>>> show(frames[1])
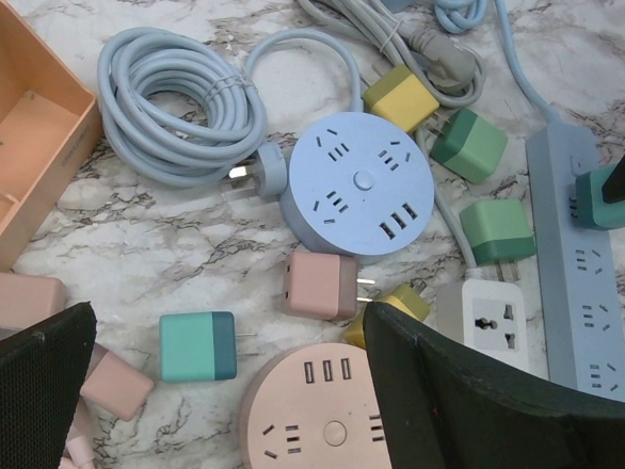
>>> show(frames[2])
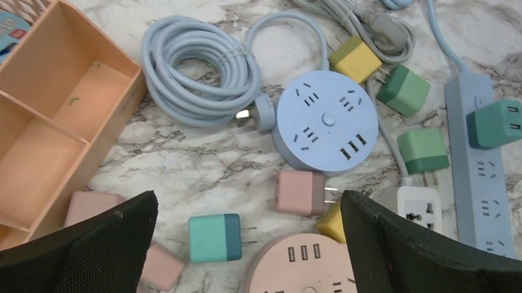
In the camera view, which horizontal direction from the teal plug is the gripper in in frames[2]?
Left

